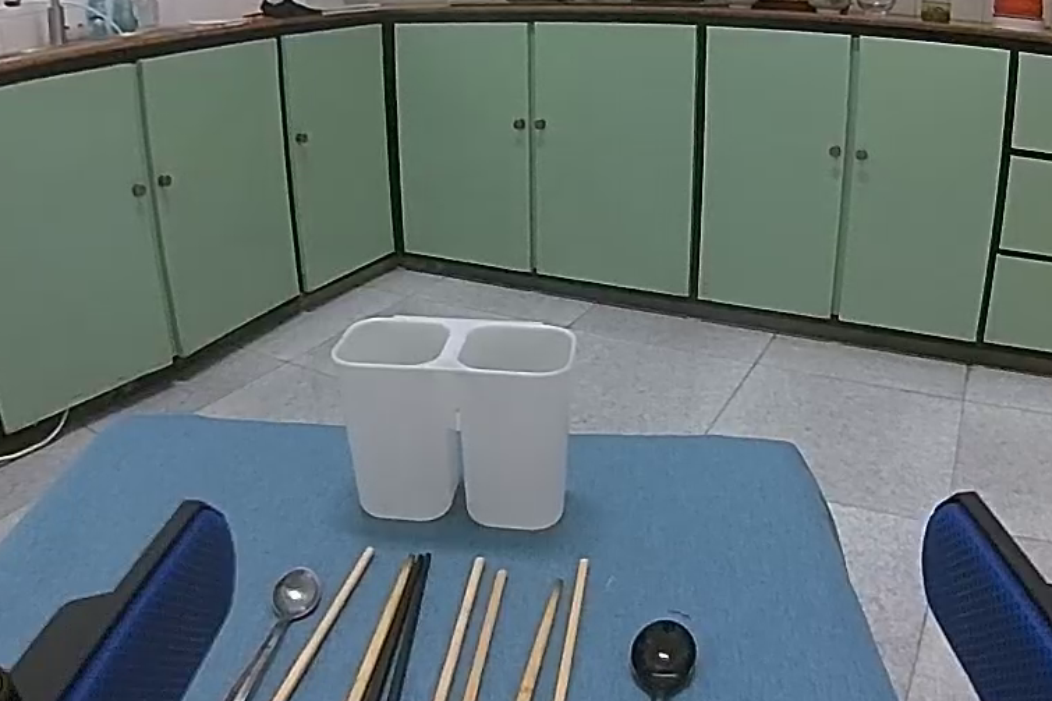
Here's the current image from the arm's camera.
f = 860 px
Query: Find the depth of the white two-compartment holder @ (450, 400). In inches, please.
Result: 20.7 in
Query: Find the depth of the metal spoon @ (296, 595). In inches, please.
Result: 18.4 in
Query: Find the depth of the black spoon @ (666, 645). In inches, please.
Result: 16.8 in
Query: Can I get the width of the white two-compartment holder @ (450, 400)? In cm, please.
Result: 14.4 cm
